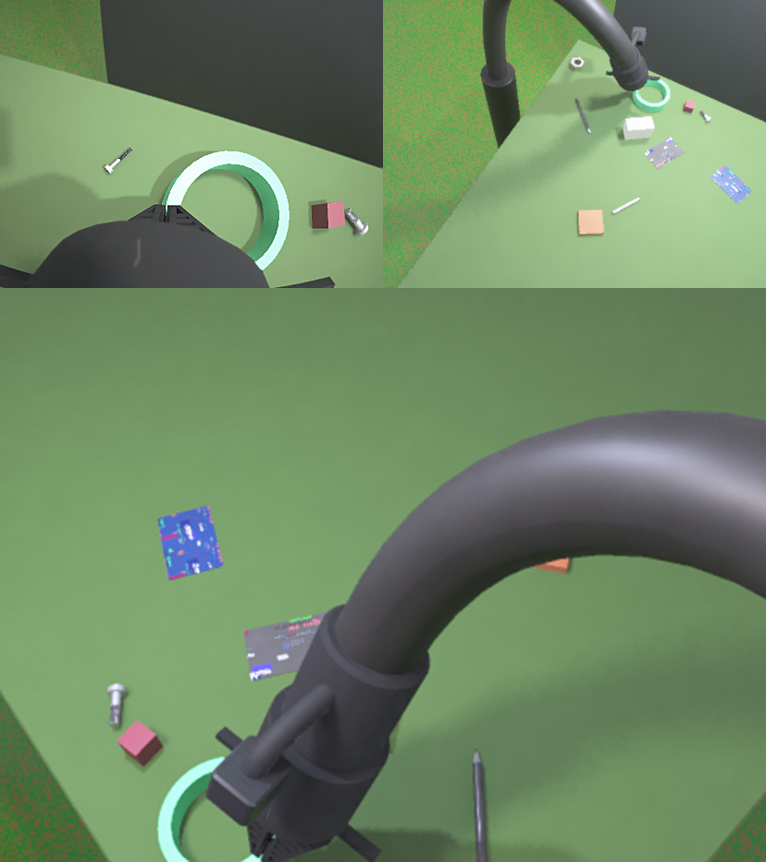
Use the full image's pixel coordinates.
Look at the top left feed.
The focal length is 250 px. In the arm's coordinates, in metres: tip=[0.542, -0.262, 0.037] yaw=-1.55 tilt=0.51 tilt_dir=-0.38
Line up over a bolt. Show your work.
Bolt: pixel (117, 161)
Where the gripper would land: (160, 211)
Offset right in the picture ~ -0.032 m
Offset up in the picture ~ 0.035 m
Picture right, in the arm's axes = (cos(yaw), sin(yaw)) = (cos(-1.55), sin(-1.55)) = (0.021, -1.000)
Picture up, in the arm's axes = (-sin(yaw), cos(yaw)) = (1.000, 0.021)
Move = offset right * picture right + offset up * picture up = -0.032 * (0.021, -1.000) + 0.035 * (1.000, 0.021) = (0.034, 0.033) m
Target = tip + move = (0.542, -0.262) + (0.034, 0.033) = (0.576, -0.229) m
Distance to move = sqrt(0.034**2 + 0.033**2) = 0.047 m
Lined up before moving (within 0.02 m)? 0.047 >= 0.02, so no
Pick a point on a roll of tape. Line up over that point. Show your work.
Roll of tape: pixel (264, 189)
Where the gripper would land: (160, 211)
Offset right in the picture ~ 0.079 m
Offset up in the picture ~ 0.015 m
Picture right, in the arm's axes = (cos(yaw), sin(yaw)) = (cos(-1.55), sin(-1.55)) = (0.021, -1.000)
Picture up, in the arm's axes = (-sin(yaw), cos(yaw)) = (1.000, 0.021)
Move = offset right * picture right + offset up * picture up = 0.079 * (0.021, -1.000) + 0.015 * (1.000, 0.021) = (0.017, -0.079) m
Target = tip + move = (0.542, -0.262) + (0.017, -0.079) = (0.559, -0.341) m
Distance to move = sqrt(0.017**2 + (-0.079)**2) = 0.081 m
Lined up before moving (within 0.02 m)? 0.081 >= 0.02, so no
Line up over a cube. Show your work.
Cube: pixel (327, 215)
Where the gripper would land: (160, 211)
Offset right in the picture ~ 0.139 m
Offset up in the picture ~ -0.012 m
Picture right, in the arm's axes = (cos(yaw), sin(yaw)) = (cos(-1.55), sin(-1.55)) = (0.021, -1.000)
Picture up, in the arm's axes = (-sin(yaw), cos(yaw)) = (1.000, 0.021)
Move = offset right * picture right + offset up * picture up = 0.139 * (0.021, -1.000) + (-0.012) * (1.000, 0.021) = (-0.009, -0.139) m
Target = tip + move = (0.542, -0.262) + (-0.009, -0.139) = (0.533, -0.401) m
Distance to move = sqrt((-0.009)**2 + (-0.139)**2) = 0.139 m
Lined up before moving (within 0.02 m)? 0.139 >= 0.02, so no
